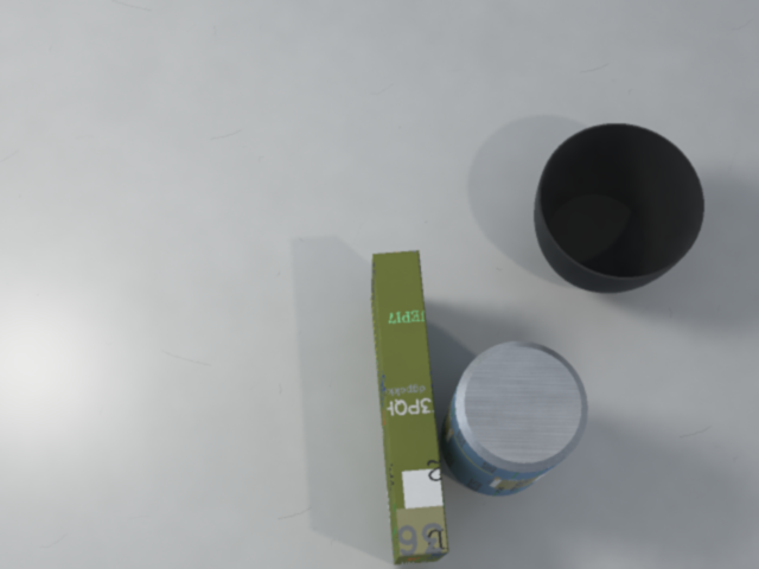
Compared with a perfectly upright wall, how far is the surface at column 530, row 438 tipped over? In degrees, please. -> about 90°
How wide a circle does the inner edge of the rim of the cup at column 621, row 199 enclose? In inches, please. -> about 4 inches
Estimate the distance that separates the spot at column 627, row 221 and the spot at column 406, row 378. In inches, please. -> about 8 inches
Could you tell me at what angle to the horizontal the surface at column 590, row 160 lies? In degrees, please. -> about 77°
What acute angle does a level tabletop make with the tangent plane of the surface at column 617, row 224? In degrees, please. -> about 0°
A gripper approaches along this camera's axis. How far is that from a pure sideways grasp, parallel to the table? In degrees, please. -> about 74°
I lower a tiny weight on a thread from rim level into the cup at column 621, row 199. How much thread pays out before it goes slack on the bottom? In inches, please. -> about 3 inches
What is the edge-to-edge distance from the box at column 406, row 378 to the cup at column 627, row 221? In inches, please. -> about 3 inches
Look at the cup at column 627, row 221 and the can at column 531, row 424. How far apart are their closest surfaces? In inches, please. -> about 2 inches
